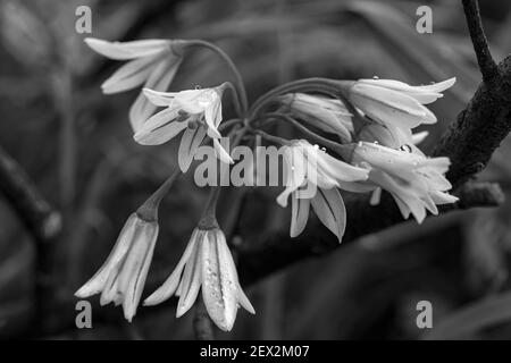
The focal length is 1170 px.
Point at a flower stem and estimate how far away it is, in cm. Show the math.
Location: (295, 87)
Edges: (252, 104), (337, 81)
Size in the image = √((337 - 252)² + (104 - 81)²) = 88 px
True size ≈ 1.5 cm
Distance from the camera = focal length × true size / size in the image = 1170 × 1.5 / 88 = 19.9 cm
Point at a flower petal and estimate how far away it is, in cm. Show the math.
Location: (219, 280)
Edges: (214, 230), (225, 330)
Size in the image = √((225 - 214)² + (330 - 230)²) = 101 px
True size ≈ 1.6 cm
Distance from the camera = focal length × true size / size in the image = 1170 × 1.6 / 101 = 18.5 cm
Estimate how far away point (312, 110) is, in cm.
19.6
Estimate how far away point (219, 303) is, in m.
0.181
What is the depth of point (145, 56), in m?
0.217
